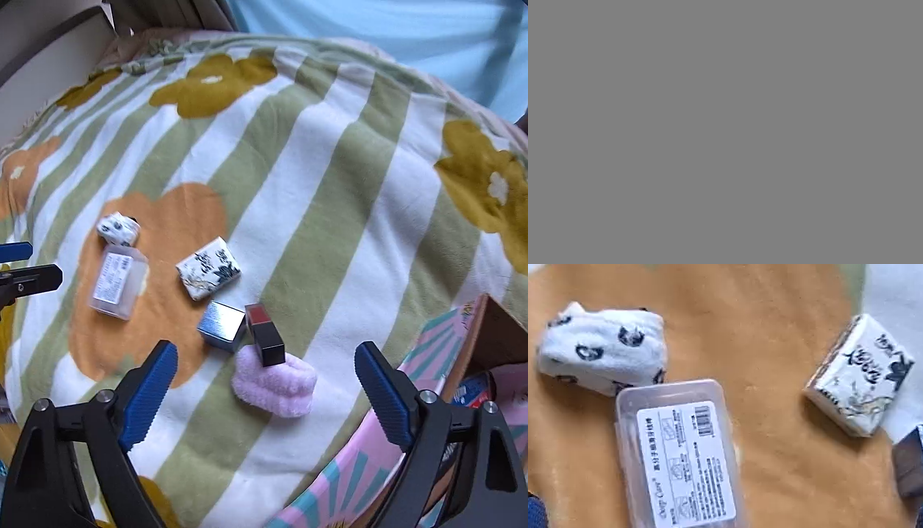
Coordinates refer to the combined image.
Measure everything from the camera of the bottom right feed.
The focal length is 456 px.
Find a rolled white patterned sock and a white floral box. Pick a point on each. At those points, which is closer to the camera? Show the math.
Rolled white patterned sock: pixel (603, 349), depth ≈ 22.6 cm
White floral box: pixel (861, 374), depth ≈ 26.3 cm
Depths: 22.6 < 26.3
Closer to the camera: rolled white patterned sock
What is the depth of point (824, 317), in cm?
28.7
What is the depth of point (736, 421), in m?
0.264
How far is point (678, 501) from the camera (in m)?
0.216
